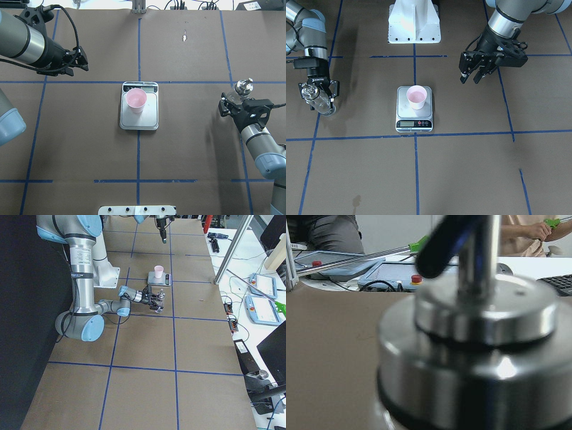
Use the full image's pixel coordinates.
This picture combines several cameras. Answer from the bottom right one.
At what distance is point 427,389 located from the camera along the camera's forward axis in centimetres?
14.1

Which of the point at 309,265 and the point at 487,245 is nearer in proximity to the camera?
the point at 487,245

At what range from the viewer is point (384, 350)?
16.0 centimetres

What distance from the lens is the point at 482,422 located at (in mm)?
130

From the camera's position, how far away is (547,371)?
14.1 cm

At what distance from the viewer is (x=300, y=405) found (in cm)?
33.4

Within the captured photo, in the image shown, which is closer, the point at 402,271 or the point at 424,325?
the point at 424,325

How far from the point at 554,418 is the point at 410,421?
0.068 metres

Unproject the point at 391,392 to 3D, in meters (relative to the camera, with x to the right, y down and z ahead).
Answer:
(-0.018, 0.034, 0.157)

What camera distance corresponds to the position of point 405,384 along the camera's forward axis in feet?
0.477

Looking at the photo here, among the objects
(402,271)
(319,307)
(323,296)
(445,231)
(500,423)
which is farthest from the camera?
(402,271)

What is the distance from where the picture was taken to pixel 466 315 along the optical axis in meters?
0.133

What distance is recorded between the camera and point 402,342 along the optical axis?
152 mm

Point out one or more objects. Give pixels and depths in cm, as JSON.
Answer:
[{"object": "metal pourer cap", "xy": [487, 340], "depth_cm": 13.3}]

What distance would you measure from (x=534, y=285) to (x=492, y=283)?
0.042 metres

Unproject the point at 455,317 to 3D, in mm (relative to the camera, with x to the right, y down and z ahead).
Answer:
(11, -2, 134)

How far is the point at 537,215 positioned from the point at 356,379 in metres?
1.485

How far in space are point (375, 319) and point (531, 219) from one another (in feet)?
4.338
